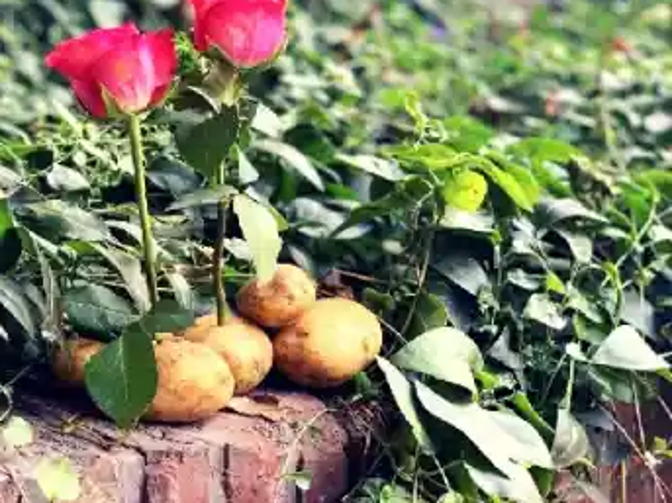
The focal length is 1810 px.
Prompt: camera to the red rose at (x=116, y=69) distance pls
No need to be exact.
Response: 93 centimetres.

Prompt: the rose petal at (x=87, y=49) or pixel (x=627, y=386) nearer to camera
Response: The rose petal at (x=87, y=49).

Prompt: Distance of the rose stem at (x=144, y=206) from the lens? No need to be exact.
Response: 97 centimetres.

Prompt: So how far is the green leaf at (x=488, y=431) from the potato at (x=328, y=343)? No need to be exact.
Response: 10 centimetres.

